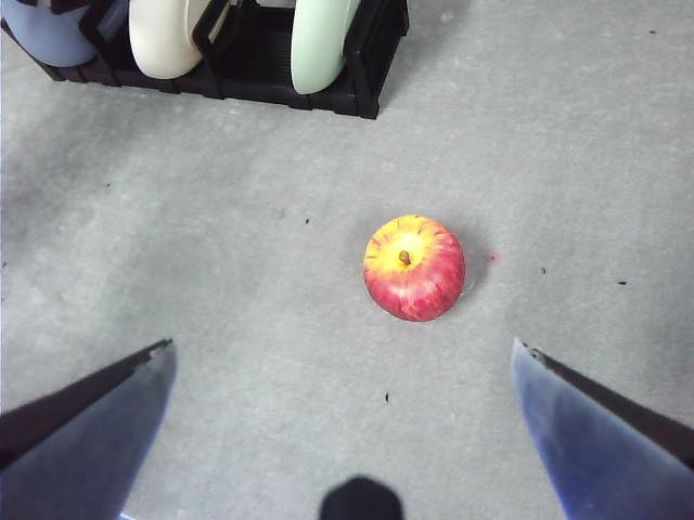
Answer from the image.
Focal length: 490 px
Prompt: Please say whether the apple at (413, 257) lies to the right of the robot's hand.
Response: yes

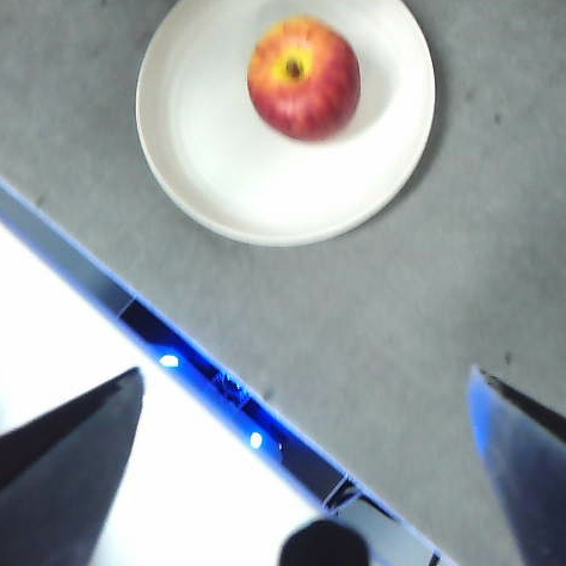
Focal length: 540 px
Prompt: Please say whether the plate at (262, 186) lies to the right of the robot's hand.
Response: no

